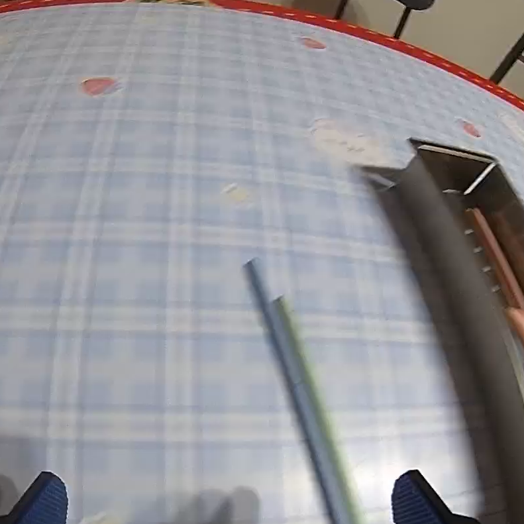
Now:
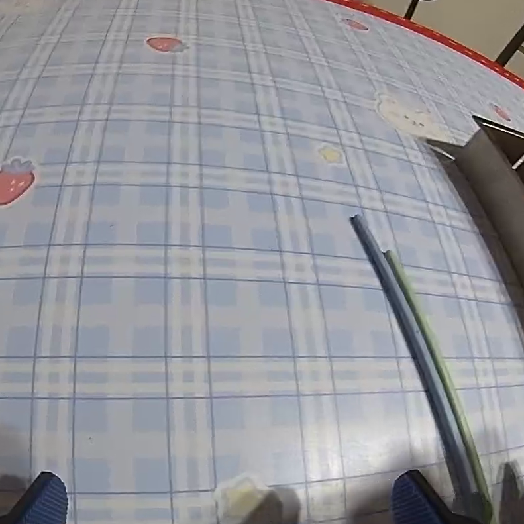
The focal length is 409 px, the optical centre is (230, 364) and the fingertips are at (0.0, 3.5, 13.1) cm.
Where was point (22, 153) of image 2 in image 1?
out of view
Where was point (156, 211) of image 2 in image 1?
[52, 270]
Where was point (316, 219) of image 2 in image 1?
[208, 268]
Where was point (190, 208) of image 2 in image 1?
[83, 265]
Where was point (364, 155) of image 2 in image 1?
[279, 191]
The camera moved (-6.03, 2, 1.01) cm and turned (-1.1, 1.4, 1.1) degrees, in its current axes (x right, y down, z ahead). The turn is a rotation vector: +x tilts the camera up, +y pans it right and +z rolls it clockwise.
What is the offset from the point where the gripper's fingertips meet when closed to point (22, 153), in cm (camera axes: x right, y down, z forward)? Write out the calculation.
Same point in image 1: out of view, so can't triangulate
Depth ≈ 17.0 cm
Right of the camera ≈ -10.7 cm
Down from the camera ≈ -10.8 cm
From the fingertips = (right, down, depth) - fingertips = (-10.7, -10.8, 17.0) - (0.0, 3.5, 13.1) = (-10.7, -14.3, 3.9) cm
If I closed now, would that point be between the fingertips? no
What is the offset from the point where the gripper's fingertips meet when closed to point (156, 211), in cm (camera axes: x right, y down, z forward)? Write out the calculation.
Same point in image 1: (52, 270)
Lens distortion: too large to triangulate
Depth ≈ 17.4 cm
Right of the camera ≈ -3.4 cm
Down from the camera ≈ -6.9 cm
From the fingertips = (right, down, depth) - fingertips = (-3.4, -6.9, 17.4) - (0.0, 3.5, 13.1) = (-3.4, -10.4, 4.3) cm
If I closed now, would that point be between the fingertips? no
